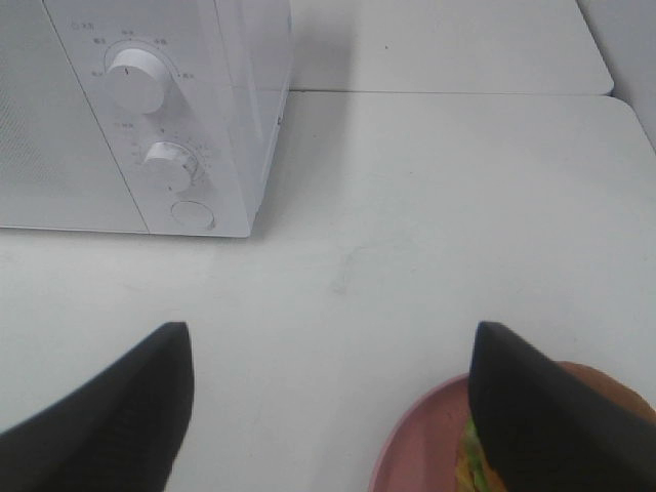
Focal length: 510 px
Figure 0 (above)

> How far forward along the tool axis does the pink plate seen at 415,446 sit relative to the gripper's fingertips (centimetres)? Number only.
16.0
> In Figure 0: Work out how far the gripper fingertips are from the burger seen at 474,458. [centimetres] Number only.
21.1
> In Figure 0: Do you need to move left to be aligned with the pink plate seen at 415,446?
No.
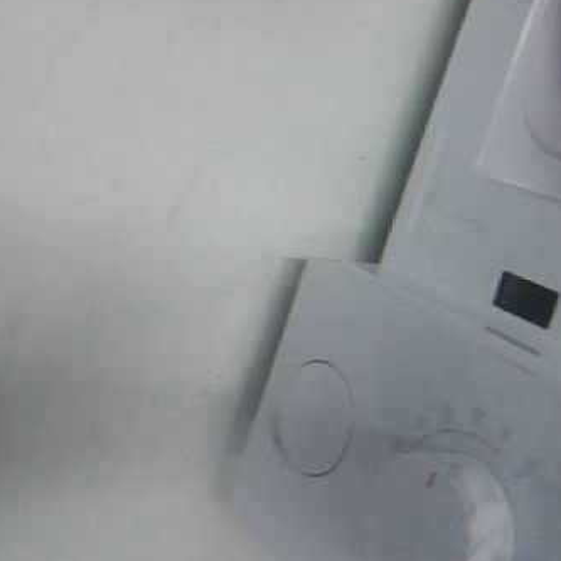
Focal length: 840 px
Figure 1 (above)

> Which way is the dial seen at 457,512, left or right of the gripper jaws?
right
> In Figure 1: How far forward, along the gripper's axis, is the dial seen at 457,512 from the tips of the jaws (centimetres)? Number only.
6.5
